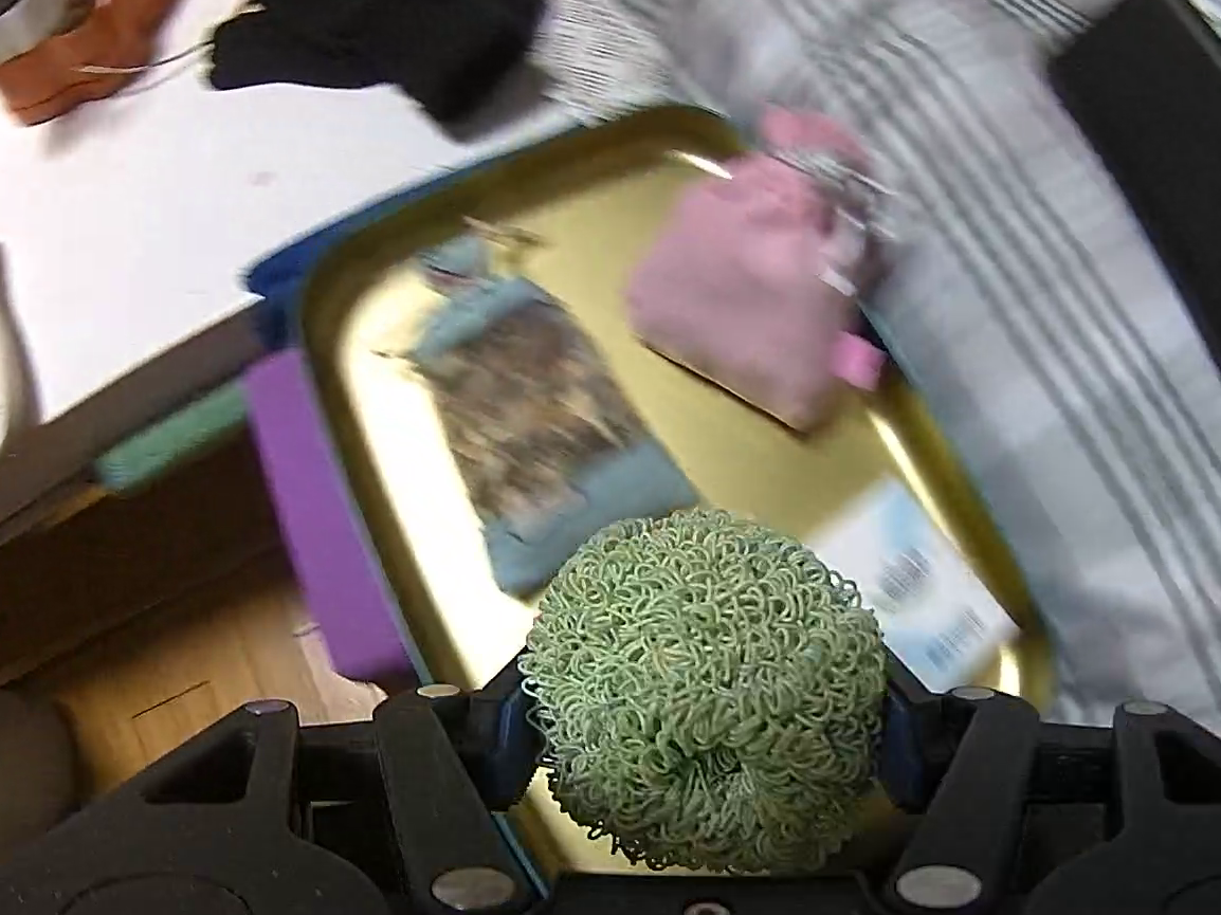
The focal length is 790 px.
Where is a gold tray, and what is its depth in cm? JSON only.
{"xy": [354, 291], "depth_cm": 29.6}
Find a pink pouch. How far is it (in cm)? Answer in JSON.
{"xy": [757, 302], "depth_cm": 26.1}
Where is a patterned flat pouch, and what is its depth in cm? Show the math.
Position in the image: (545, 428)
Endpoints: (448, 446), (603, 358)
Apparent size = sqrt((603 - 448)**2 + (446 - 358)**2) = 178 px
Physical size ~ 6.2 cm
Depth = focal length * physical size / apparent size = 790 * 6.2 / 178 = 27.5 cm
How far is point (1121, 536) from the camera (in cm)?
24.4
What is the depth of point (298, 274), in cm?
31.5
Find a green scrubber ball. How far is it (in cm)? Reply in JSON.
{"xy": [709, 693], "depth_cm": 10.6}
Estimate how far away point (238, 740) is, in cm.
8.1
